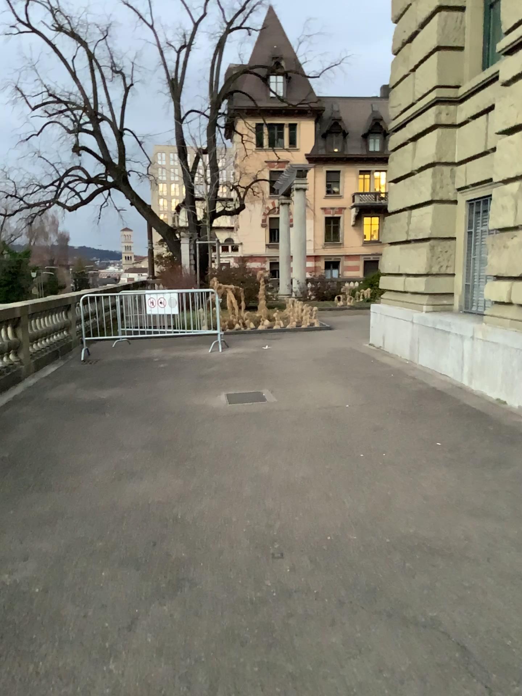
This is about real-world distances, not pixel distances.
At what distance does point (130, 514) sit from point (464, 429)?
2858 millimetres

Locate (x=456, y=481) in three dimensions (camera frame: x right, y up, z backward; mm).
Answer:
(1297, -928, -3789)

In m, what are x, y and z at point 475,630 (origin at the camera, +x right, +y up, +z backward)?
(0.86, -1.16, -2.30)

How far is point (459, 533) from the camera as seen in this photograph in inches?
122

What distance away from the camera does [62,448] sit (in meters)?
4.82

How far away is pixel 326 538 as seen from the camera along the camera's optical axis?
310 cm

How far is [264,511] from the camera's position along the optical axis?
3473 mm

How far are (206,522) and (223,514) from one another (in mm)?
135

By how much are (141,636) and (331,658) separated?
775 mm

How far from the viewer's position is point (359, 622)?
2.38 meters

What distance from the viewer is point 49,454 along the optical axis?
15.4 feet

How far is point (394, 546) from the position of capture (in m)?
2.99

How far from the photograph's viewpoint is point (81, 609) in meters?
2.55

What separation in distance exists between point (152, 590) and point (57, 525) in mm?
1003

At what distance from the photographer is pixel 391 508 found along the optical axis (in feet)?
11.3

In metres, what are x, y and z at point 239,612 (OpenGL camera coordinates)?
(-0.09, -1.17, -2.49)
